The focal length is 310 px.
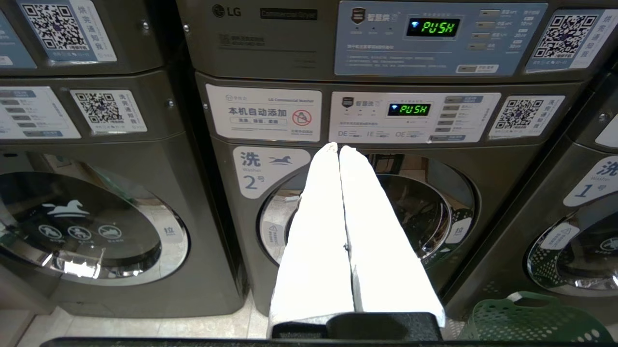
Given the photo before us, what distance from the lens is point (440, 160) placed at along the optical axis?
62.5cm

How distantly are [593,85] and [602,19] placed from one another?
0.543ft

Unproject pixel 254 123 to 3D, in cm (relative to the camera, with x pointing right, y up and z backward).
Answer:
(-9.9, 9.5, -55.6)

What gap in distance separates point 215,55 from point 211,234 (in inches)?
20.15

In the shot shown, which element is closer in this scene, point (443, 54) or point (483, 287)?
point (443, 54)

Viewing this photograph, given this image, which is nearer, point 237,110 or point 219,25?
point 219,25

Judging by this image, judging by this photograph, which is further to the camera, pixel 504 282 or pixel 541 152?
pixel 504 282

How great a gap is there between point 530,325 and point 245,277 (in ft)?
3.06

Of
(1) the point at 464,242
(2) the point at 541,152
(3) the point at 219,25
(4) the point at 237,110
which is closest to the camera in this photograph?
(3) the point at 219,25

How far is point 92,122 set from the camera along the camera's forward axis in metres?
0.56

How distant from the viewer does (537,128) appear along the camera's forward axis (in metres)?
0.58

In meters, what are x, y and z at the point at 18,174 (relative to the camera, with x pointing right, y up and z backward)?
(-0.612, 0.006, -0.657)

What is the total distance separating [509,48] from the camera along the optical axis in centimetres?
46.3

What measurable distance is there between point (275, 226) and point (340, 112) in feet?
1.17

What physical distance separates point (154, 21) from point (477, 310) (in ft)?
3.57

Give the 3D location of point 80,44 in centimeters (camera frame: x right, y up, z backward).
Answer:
(-33.6, 19.4, -45.9)

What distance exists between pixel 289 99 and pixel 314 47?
9.4 cm

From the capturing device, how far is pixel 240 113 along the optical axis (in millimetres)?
542

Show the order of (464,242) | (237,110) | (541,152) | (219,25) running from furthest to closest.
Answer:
(464,242)
(541,152)
(237,110)
(219,25)

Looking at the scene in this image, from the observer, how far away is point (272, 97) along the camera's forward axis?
517 millimetres

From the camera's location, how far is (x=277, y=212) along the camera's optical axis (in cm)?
73.8

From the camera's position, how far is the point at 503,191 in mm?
715

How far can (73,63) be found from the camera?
0.48 meters
